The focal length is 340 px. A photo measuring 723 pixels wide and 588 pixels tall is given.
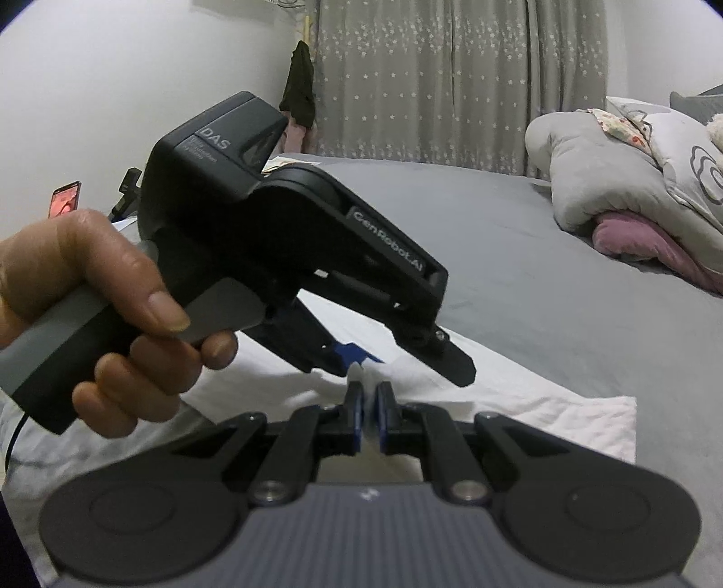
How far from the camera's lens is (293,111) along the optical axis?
2.232 meters

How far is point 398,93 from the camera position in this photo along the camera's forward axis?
218.4 cm

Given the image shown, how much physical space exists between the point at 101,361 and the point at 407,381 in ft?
0.602

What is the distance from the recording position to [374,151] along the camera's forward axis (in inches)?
97.86

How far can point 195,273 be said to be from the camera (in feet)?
0.447

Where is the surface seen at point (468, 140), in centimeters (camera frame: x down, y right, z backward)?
(-126.5, 73.2, -217.4)

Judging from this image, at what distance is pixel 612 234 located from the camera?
1.562ft

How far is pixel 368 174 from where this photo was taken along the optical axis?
1107 millimetres

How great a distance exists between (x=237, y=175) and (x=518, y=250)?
46.2 centimetres

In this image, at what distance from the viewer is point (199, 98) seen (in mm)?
1640

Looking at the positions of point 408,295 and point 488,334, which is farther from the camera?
point 488,334

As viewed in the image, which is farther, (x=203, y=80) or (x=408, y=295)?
(x=203, y=80)

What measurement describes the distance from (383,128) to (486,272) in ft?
7.894

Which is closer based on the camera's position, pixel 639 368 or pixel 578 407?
pixel 578 407

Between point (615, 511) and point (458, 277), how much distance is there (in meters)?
0.365

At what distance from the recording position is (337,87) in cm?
231.4

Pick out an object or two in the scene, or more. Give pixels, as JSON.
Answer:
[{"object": "white garment", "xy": [532, 420]}]

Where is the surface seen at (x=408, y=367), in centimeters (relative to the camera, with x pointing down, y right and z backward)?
(4.0, 2.9, -23.9)
